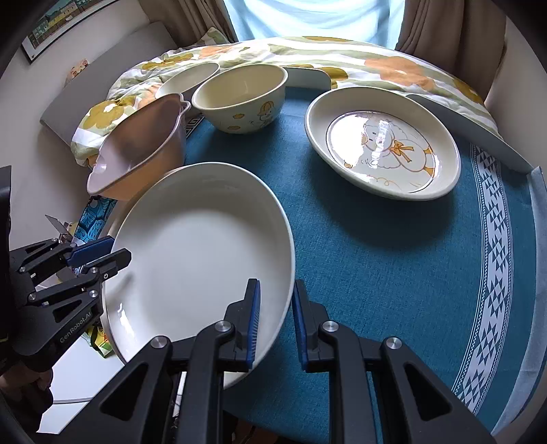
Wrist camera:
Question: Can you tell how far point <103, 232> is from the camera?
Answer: Point <103, 232> sits about 21.9cm away.

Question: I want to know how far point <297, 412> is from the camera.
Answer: Roughly 11.7cm from the viewpoint.

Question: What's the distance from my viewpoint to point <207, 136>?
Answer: About 24.2cm from the camera.

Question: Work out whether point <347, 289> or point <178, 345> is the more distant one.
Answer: The farther one is point <347, 289>.

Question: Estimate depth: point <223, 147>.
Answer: It's 22.8cm away.

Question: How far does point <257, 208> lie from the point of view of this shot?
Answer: Roughly 14.3cm from the viewpoint.

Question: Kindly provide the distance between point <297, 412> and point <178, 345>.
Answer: It comes to 12.0cm.

